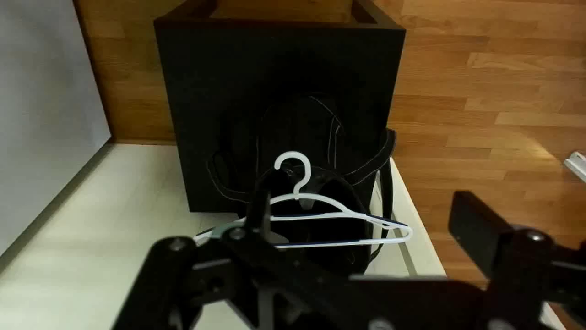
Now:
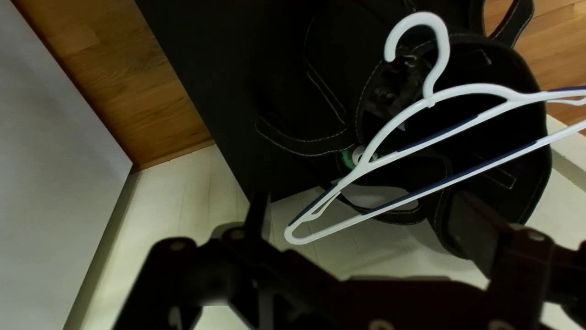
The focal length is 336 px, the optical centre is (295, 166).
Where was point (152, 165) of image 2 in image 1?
[126, 142]
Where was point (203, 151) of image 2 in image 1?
[172, 148]
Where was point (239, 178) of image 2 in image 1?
[187, 185]
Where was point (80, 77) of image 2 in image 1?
[97, 56]
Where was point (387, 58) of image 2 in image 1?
[275, 167]
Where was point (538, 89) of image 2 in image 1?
[361, 211]
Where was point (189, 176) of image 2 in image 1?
[153, 165]
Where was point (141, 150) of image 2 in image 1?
[122, 127]
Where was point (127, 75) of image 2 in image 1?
[135, 69]
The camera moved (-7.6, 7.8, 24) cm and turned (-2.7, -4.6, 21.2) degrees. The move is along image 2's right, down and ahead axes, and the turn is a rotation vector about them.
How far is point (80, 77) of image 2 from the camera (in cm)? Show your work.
Match in image 1: (97, 56)
Lens distortion: small
Corrected for the turn = (97, 56) rotated by (2.7, 4.6, -21.2) degrees = (102, 116)
Shift in y = 116 - 77 = 39 px
Pixels from centre = 116 - 166 = -50 px
Depth = (focal length * move down - pixels from centre * move ahead) / shift = (336 * 7.8 - (-50) * 24) / 39 = (2620.8 - (-1200)) / 39 = 3820.8 / 39 = 98.0 cm
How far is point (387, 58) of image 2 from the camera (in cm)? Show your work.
Match in image 1: (275, 167)
Lens distortion: small
Corrected for the turn = (275, 167) rotated by (2.7, 4.6, -21.2) degrees = (300, 154)
Shift in y = 154 - 58 = 96 px
Pixels from centre = 154 - 166 = -12 px
Depth = (focal length * move down - pixels from centre * move ahead) / shift = (336 * 7.8 - (-12) * 24) / 96 = (2620.8 - (-288)) / 96 = 2908.8 / 96 = 30.3 cm
